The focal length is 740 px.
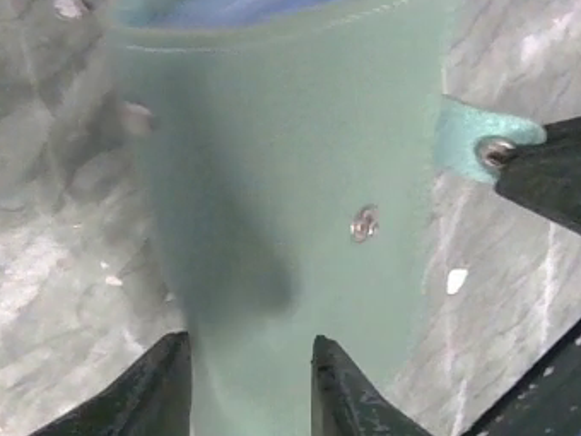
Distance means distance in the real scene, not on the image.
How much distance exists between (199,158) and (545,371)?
245 mm

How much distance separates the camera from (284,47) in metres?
0.112

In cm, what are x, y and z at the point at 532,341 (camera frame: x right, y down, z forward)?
(9.9, 5.0, 30.0)

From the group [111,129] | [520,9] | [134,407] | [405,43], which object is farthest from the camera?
[520,9]

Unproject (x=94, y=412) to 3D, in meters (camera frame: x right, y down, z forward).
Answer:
(-0.026, 0.026, 0.098)

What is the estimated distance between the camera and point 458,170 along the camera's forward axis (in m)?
0.184

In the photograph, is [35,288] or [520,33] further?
[520,33]

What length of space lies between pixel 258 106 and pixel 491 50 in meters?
0.137

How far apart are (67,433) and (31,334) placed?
101mm

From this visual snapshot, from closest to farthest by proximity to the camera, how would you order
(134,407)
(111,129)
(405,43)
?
(134,407), (405,43), (111,129)

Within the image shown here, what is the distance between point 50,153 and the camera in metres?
0.171

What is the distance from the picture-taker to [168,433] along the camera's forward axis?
4.16 inches

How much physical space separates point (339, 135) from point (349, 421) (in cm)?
5.5

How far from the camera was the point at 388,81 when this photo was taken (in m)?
0.137

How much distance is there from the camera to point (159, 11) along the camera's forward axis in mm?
119

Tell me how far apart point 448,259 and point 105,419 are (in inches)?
7.01

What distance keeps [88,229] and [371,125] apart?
81 millimetres

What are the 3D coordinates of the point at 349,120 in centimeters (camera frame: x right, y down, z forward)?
(1.0, -1.7, 13.2)

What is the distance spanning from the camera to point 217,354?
143mm

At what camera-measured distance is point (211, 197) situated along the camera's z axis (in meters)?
0.121

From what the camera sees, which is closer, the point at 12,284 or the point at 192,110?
the point at 192,110

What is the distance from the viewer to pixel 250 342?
14.6 centimetres

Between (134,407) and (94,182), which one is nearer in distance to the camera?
(134,407)
